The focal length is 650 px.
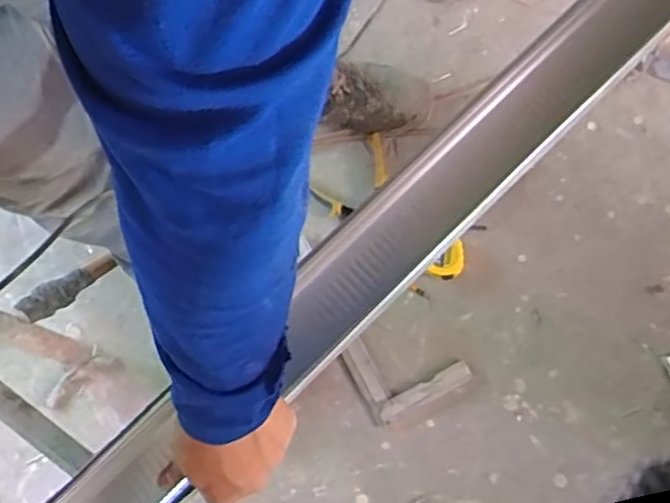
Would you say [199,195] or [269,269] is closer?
[199,195]

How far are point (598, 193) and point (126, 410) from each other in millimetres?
843

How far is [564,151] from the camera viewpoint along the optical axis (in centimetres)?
108.6

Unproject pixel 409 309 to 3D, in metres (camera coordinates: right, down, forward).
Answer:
(0.120, 0.094, 1.051)

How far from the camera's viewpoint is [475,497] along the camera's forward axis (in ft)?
3.190

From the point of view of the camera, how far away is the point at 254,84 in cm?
21.1

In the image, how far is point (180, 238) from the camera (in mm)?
280

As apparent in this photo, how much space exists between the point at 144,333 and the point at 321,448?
1.183 feet

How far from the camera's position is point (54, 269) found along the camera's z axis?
43.75 inches

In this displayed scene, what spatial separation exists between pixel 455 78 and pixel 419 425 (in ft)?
1.926

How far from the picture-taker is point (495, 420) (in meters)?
0.997

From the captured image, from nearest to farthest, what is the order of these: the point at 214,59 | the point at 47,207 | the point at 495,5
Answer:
the point at 214,59 → the point at 47,207 → the point at 495,5

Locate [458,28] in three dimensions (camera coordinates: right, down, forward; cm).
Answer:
(22.0, -39.7, 116.7)

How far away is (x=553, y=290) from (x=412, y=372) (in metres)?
0.259

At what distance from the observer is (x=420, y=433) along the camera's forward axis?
100.1cm

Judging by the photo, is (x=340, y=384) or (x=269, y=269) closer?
(x=269, y=269)

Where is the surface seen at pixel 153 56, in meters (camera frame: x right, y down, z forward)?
(-0.056, -0.060, 0.199)

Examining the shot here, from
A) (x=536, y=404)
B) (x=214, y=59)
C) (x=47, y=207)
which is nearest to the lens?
(x=214, y=59)

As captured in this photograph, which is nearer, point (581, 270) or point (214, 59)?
point (214, 59)

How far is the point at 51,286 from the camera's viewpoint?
945mm

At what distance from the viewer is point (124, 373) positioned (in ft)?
3.529

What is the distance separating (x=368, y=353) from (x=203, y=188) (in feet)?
2.655

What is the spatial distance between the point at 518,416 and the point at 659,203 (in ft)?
1.339
